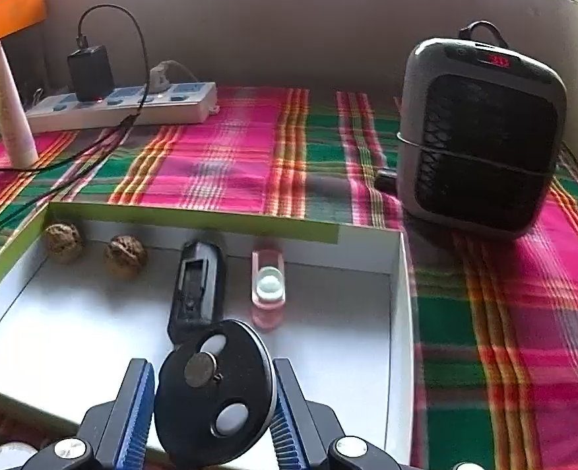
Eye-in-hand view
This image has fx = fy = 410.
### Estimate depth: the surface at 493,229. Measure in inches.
about 10.7 inches

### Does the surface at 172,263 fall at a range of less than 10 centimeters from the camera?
no

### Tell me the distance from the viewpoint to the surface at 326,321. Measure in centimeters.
about 22.1 centimeters

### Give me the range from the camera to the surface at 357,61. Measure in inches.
about 21.6 inches

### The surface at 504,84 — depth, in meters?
about 0.216 meters

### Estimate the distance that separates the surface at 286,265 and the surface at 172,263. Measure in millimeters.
about 73 millimeters

